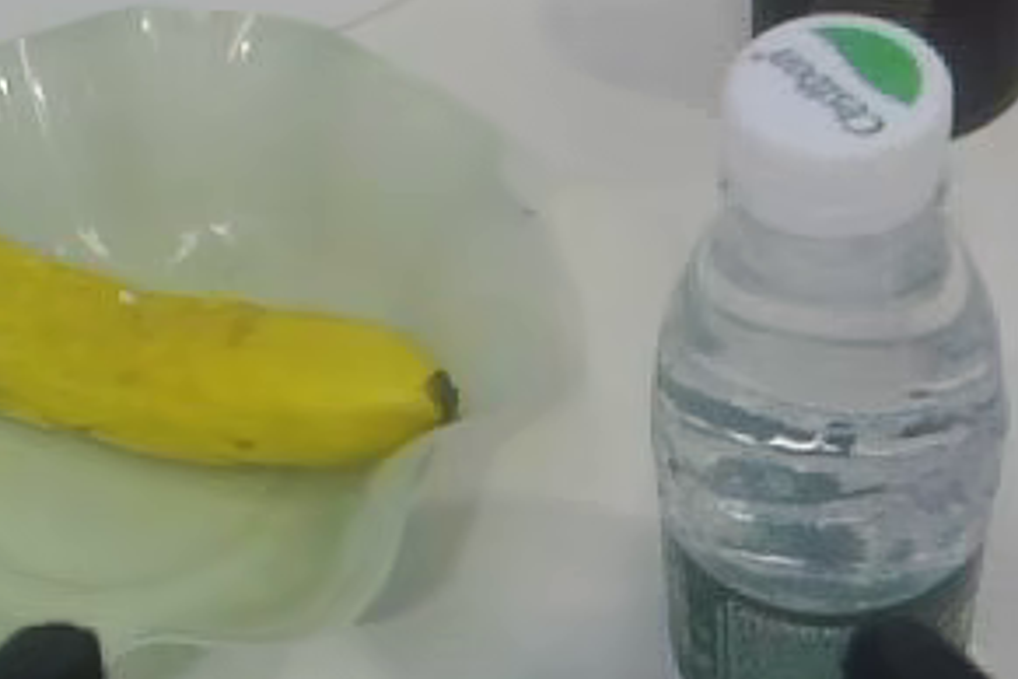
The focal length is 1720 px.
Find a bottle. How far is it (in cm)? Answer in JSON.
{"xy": [827, 390], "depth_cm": 26.4}
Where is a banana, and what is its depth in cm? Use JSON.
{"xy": [190, 379], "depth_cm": 40.5}
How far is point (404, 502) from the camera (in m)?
0.355
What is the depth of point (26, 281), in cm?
43.7
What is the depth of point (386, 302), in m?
0.438
